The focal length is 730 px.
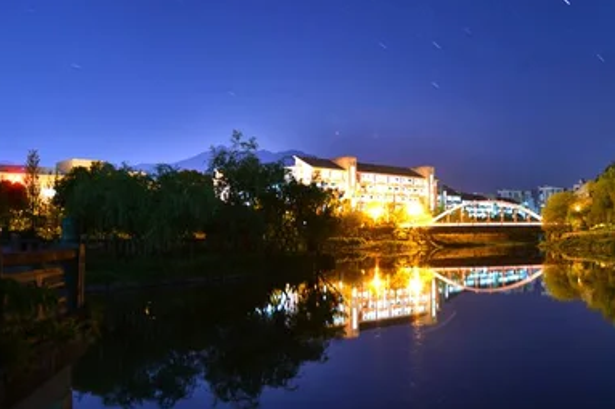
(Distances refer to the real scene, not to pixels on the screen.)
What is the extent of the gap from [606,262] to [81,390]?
45308 mm

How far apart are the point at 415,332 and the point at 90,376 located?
26.8 ft

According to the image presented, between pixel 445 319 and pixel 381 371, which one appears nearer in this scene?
pixel 381 371

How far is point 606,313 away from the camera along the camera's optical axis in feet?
68.4

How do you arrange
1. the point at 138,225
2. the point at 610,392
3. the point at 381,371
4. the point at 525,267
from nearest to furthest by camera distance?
the point at 610,392 → the point at 381,371 → the point at 138,225 → the point at 525,267

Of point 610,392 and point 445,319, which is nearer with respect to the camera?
point 610,392

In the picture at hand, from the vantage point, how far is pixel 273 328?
775 inches

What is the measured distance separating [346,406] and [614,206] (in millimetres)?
61630

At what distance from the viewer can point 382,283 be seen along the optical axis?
36832 mm

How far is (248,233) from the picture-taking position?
43.6 metres

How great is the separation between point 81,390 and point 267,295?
16.7 meters

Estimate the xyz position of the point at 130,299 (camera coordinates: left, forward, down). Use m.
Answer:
(6.51, 27.95, 3.52)

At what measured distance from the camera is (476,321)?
67.0 ft

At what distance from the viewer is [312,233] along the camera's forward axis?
175 ft

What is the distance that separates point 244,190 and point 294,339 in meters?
30.0

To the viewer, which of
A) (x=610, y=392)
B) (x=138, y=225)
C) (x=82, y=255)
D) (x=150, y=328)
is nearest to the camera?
(x=82, y=255)

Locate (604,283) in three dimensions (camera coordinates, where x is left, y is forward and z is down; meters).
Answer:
(-13.42, 32.16, 3.57)

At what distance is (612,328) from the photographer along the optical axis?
1801cm

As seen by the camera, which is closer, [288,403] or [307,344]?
[288,403]

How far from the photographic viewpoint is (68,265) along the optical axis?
889 cm

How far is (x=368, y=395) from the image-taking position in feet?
37.8

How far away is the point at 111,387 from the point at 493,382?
6.52 m

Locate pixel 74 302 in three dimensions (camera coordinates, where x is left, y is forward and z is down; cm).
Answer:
(270, 886, 115)
